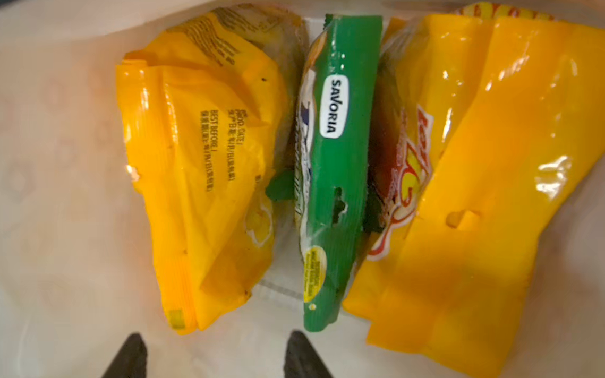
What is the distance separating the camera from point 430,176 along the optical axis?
140mm

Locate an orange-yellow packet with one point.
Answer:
(205, 173)

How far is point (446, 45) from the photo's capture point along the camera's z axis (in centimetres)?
12.7

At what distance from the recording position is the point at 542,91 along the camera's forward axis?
0.12 metres

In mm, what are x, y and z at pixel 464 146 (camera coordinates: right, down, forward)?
(51, -14, 133)

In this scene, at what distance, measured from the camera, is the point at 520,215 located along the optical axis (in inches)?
5.50

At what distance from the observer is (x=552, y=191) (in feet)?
0.44

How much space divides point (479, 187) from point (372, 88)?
4.8 centimetres

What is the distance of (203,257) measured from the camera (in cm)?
15.1

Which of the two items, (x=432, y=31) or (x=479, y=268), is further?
(x=479, y=268)

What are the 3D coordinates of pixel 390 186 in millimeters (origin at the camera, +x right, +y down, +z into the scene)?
(34, -2, 162)

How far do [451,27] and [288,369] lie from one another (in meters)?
0.11

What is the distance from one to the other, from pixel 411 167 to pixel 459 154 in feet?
0.06

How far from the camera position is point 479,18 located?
4.82 inches

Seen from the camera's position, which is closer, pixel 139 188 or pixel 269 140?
pixel 139 188

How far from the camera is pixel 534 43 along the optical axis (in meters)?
0.12

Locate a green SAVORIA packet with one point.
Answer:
(331, 173)

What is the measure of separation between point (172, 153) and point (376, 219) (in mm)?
92
